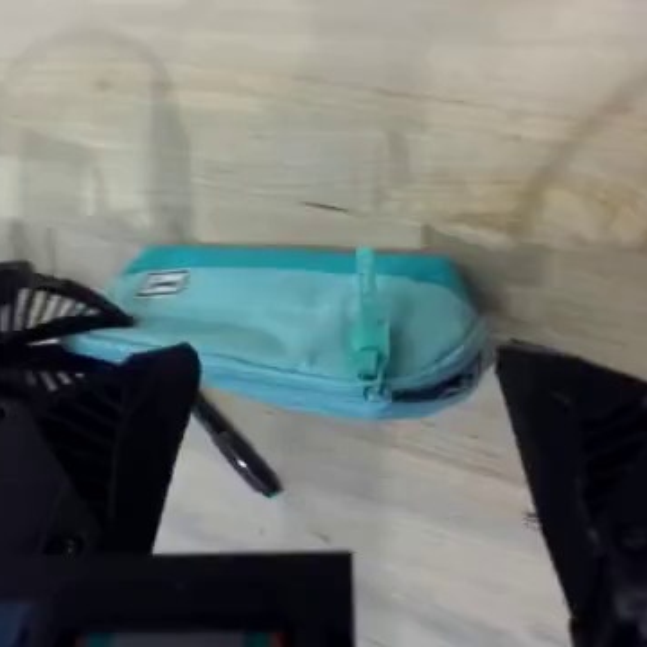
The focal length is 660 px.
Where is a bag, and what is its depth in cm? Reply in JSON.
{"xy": [336, 333], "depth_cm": 30.5}
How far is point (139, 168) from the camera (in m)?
0.426
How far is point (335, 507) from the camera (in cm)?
41.5
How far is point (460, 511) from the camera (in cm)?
37.9
